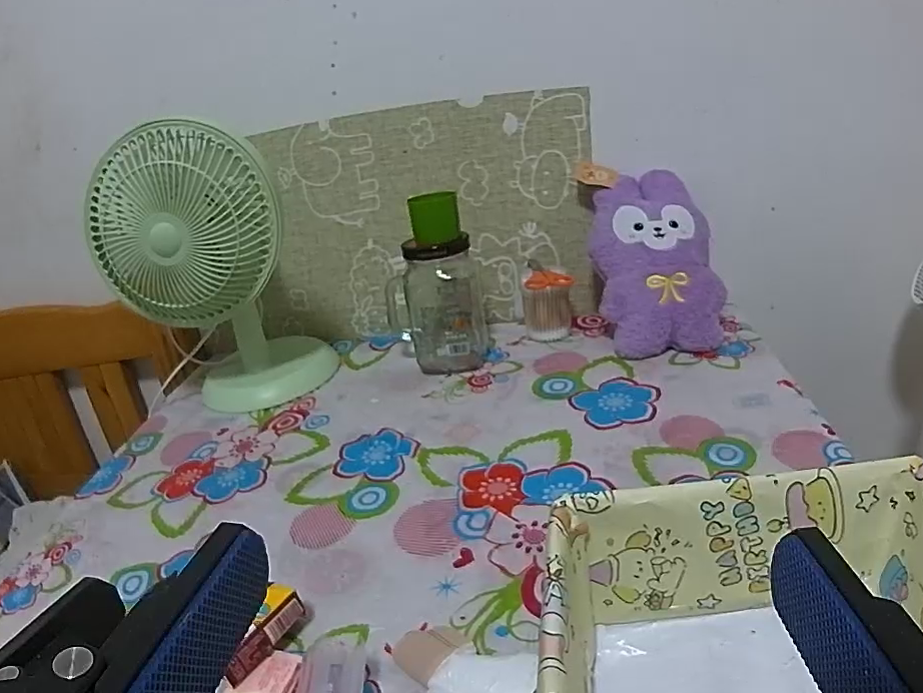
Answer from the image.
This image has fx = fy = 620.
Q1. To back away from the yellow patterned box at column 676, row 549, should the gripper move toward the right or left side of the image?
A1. Left

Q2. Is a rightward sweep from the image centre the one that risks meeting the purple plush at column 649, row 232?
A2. Yes

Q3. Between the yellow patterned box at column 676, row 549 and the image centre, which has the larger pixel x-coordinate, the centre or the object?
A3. The object

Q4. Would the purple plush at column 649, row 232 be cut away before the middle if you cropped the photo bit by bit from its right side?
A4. Yes

